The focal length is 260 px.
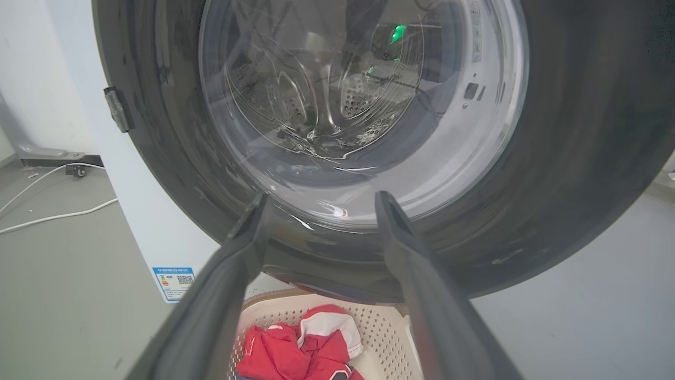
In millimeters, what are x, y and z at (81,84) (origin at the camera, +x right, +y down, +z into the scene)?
(-287, -113, 279)

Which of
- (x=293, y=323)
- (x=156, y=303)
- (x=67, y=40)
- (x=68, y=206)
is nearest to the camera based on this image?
(x=67, y=40)

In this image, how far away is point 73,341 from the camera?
0.474 meters

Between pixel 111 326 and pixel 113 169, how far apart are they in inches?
15.11

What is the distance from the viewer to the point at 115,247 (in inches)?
26.35

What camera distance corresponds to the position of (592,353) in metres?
0.548

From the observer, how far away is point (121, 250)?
66.2 centimetres

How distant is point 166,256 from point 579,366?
871 mm

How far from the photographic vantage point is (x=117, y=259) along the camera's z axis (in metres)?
0.640

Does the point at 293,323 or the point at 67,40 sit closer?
the point at 67,40

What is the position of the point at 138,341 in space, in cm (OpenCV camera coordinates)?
(-38.5, 30.8, 49.0)

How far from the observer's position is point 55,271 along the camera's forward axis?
593 millimetres

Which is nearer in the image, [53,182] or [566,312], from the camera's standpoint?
[566,312]

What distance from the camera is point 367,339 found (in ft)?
1.629

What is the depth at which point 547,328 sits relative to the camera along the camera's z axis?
0.595m

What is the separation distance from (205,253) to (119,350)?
0.886 ft

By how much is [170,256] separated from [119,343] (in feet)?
0.747

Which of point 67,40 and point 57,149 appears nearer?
point 67,40

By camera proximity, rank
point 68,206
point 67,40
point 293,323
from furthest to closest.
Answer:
point 68,206 → point 293,323 → point 67,40

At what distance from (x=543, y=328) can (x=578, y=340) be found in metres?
0.081

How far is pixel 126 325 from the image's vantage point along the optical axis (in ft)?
1.680

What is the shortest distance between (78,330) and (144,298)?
12.5 centimetres

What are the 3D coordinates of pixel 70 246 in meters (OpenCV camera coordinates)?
(-0.701, 0.165, 0.656)
